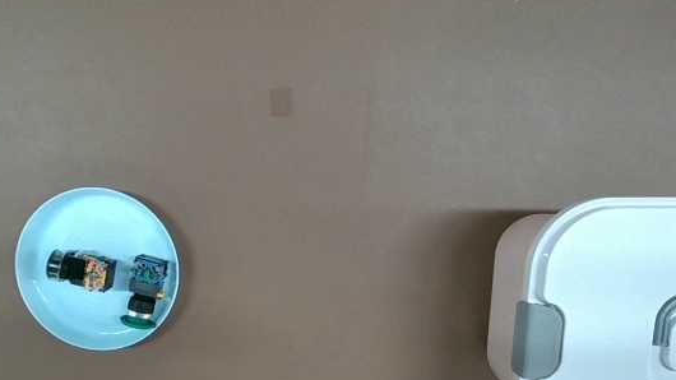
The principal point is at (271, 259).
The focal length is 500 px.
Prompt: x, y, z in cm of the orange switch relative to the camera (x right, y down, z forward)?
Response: (-20.9, 1.1, 53.6)

